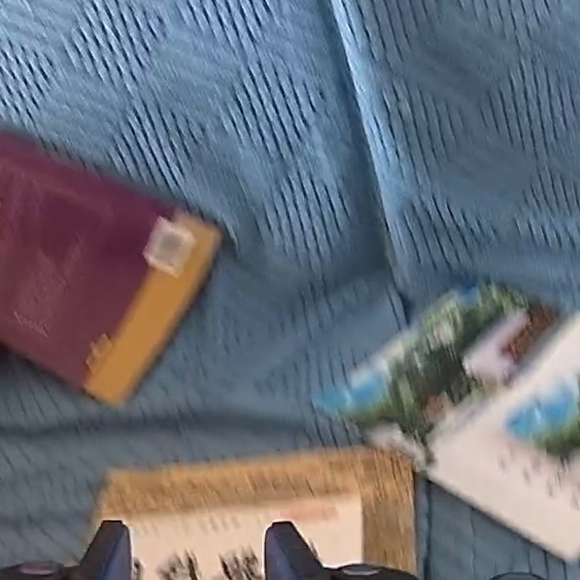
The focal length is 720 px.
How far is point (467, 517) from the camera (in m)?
0.36
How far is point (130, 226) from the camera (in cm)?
51.8
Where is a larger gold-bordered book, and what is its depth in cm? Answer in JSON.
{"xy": [386, 504], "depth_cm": 37.0}
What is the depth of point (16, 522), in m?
0.46
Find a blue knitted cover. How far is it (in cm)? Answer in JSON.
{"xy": [522, 57], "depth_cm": 42.2}
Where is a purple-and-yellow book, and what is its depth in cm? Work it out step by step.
Pixel: (65, 271)
Endpoints: (22, 357), (102, 175)
Size in pixels = √((102 - 22)² + (357 - 175)²) = 199 px
Physical size ≈ 15.1 cm
Depth = focal length · physical size / size in pixels = 720 · 15.1 / 199 = 54.6 cm
